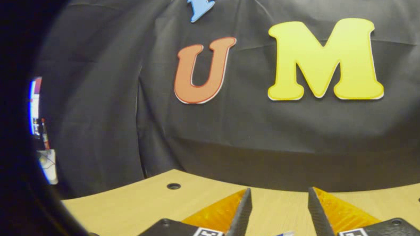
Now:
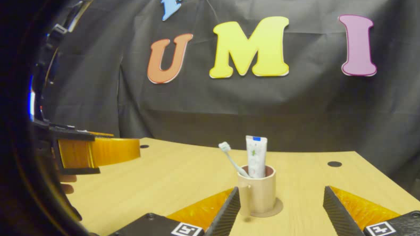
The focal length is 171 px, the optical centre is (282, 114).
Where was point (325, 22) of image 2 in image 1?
[411, 30]
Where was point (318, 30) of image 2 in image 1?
[407, 39]
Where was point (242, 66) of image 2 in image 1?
[318, 84]
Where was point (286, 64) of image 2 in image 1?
[380, 83]
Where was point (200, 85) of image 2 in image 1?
[253, 109]
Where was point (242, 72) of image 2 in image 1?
[319, 93]
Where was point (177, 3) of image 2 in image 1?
[209, 1]
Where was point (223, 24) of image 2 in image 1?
[283, 24]
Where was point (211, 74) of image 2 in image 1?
[271, 94]
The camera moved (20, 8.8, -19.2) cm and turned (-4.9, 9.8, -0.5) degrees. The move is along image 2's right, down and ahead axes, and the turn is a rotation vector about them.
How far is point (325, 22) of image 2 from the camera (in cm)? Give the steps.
Same point in image 1: (411, 30)
Lens distortion: too large to triangulate
Depth by eye ≈ 63.6 cm
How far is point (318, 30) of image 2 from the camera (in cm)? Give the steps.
Same point in image 1: (407, 39)
Lens distortion: too large to triangulate
Depth by eye ≈ 64.2 cm
